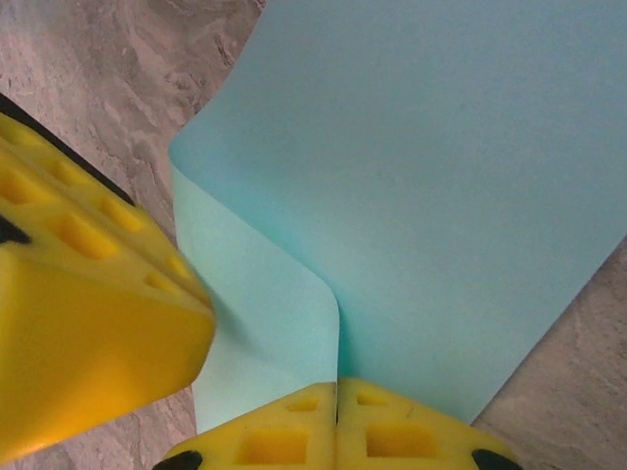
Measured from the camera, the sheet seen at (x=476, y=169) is 82 millimetres away.
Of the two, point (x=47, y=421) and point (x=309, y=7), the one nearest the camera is point (x=47, y=421).
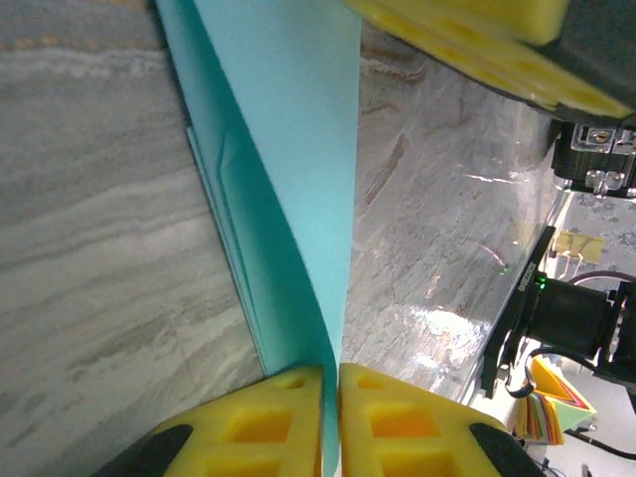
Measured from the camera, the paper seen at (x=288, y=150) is 69 millimetres away.
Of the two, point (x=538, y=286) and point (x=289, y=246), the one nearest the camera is point (x=289, y=246).
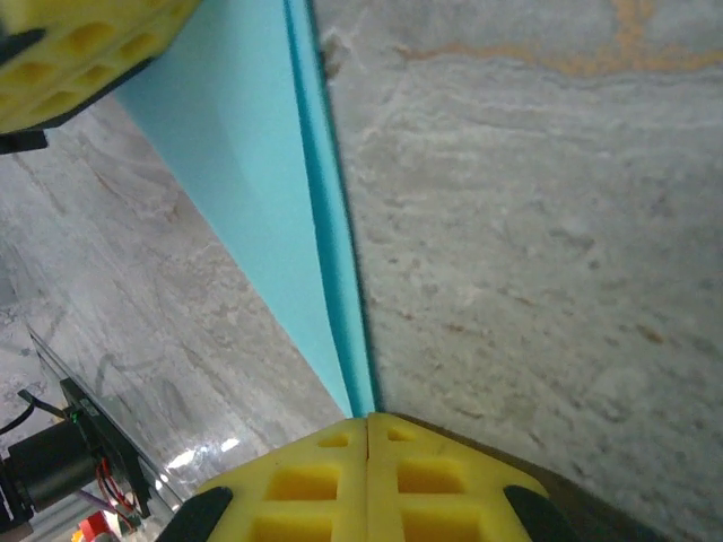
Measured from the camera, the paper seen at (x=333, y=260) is 90 millimetres away.
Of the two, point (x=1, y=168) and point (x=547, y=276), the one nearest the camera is point (x=547, y=276).
